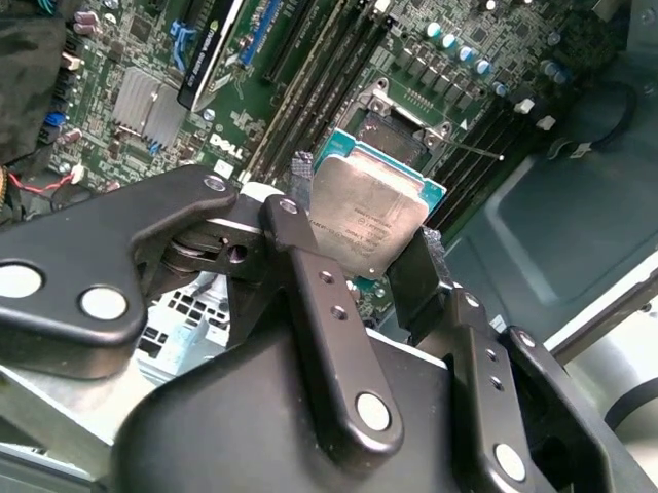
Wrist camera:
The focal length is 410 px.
est. distance the point at (451, 404) to the cpu at (369, 218) (cm) = 7.4
the point at (451, 404)/the cpu at (369, 218) farther from lens = cpu at (369, 218)
depth excess of the point at (152, 64) over the point at (248, 231) (cm) = 17.5
distance camera to the point at (311, 185) (cm) = 12.9
